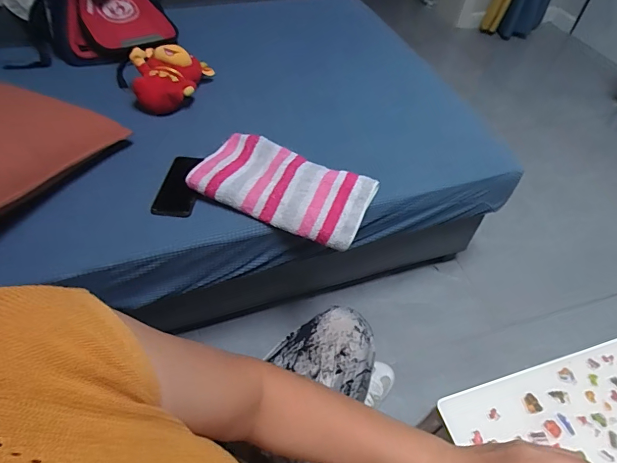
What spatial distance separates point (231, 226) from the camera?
76.3cm

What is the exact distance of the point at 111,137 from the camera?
0.827m

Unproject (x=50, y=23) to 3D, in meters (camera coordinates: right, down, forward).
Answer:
(-0.647, -0.523, 0.999)

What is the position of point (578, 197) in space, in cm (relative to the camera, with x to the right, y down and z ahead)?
(100.5, -12.8, 147.5)

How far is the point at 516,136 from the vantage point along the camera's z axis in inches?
66.37

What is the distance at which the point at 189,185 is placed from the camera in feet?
2.534

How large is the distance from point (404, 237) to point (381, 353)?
1.030ft

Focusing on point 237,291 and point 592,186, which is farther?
point 592,186

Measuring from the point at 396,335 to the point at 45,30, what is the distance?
1216mm

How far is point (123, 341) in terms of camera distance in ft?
0.856

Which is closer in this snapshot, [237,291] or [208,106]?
[237,291]

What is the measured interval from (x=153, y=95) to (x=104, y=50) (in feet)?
0.929

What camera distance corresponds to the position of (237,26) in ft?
3.970

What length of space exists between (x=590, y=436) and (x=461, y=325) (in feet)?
1.940

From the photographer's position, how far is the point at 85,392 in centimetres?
22.2

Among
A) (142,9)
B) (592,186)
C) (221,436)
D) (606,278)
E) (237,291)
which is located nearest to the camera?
(221,436)

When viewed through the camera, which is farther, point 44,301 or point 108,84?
point 108,84

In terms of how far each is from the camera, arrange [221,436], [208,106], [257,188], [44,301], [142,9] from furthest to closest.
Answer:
[142,9]
[208,106]
[257,188]
[221,436]
[44,301]

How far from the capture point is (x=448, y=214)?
951 millimetres

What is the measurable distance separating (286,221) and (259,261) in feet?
0.402

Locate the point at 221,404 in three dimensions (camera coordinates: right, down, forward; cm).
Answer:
(-7.3, 14.6, 34.1)

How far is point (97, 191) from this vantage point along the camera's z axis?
786mm

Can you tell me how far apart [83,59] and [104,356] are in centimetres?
108.5
